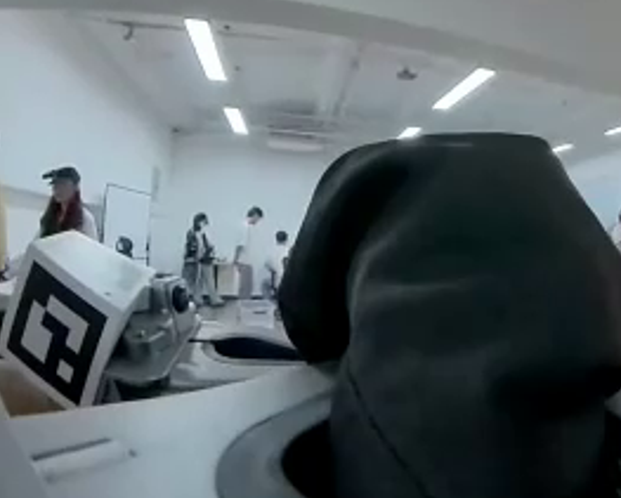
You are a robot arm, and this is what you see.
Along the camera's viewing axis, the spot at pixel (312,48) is 159.7 inches out.
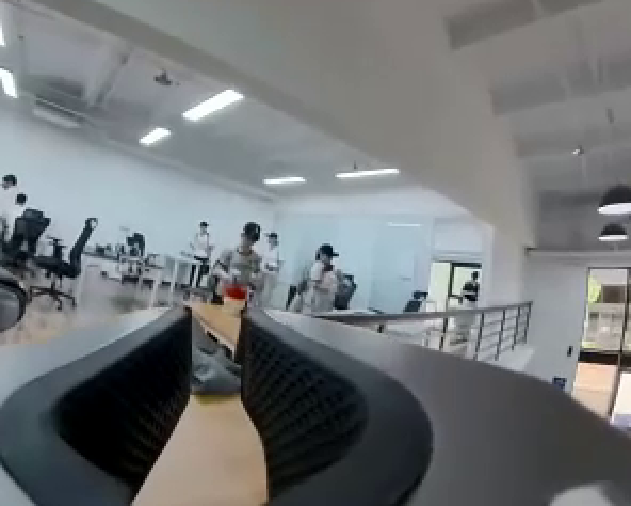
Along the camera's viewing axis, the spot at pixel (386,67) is 90.5 inches out.
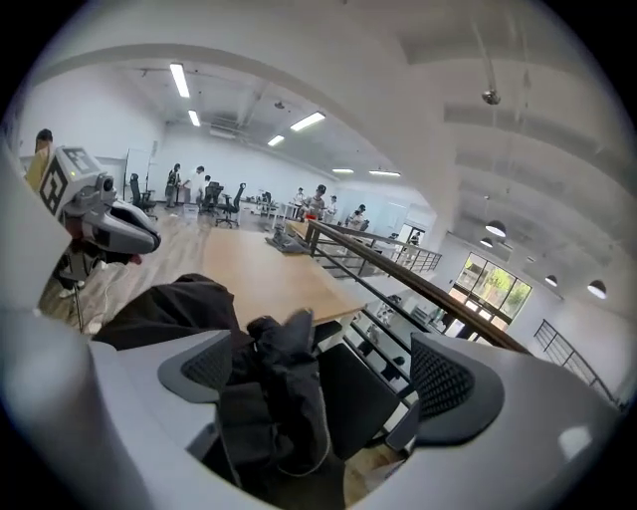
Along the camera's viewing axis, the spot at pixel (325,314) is 27.1 inches out.
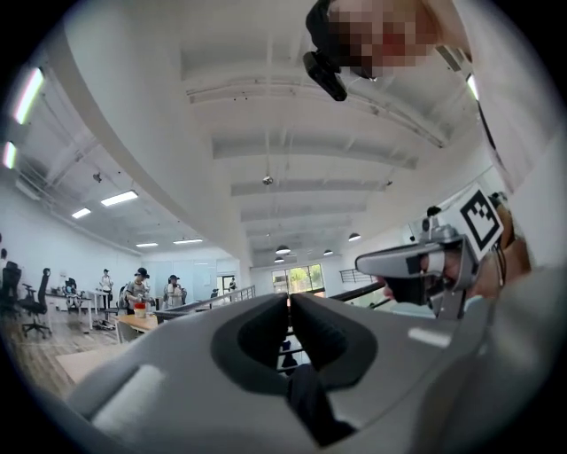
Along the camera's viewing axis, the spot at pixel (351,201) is 213.3 inches out.
